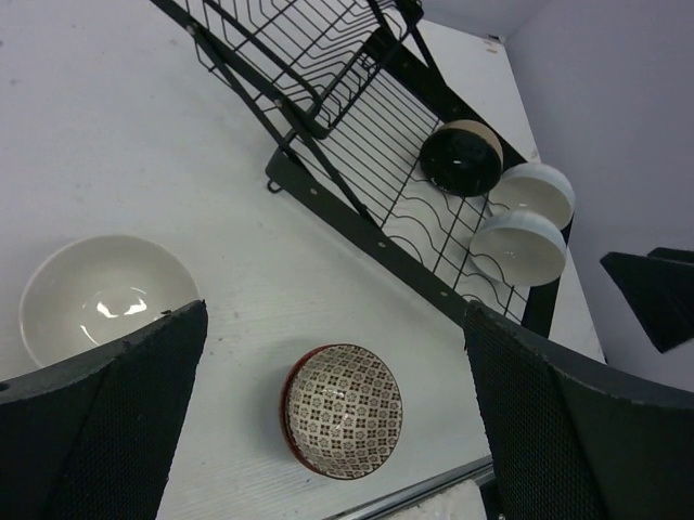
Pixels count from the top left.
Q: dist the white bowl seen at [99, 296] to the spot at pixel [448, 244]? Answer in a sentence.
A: Measured in 3D, the distance from the white bowl seen at [99, 296] to the spot at pixel [448, 244] is 432 mm.
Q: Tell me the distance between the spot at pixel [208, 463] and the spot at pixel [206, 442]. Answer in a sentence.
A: The distance separating the spot at pixel [208, 463] and the spot at pixel [206, 442] is roughly 18 mm.
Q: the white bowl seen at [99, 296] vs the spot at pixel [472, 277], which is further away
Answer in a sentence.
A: Ranking the white bowl seen at [99, 296] and the spot at pixel [472, 277] by depth, the farther comes out as the spot at pixel [472, 277].
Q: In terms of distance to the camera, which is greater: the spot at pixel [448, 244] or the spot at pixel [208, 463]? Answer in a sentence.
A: Between the spot at pixel [448, 244] and the spot at pixel [208, 463], the more distant from the lens is the spot at pixel [448, 244].
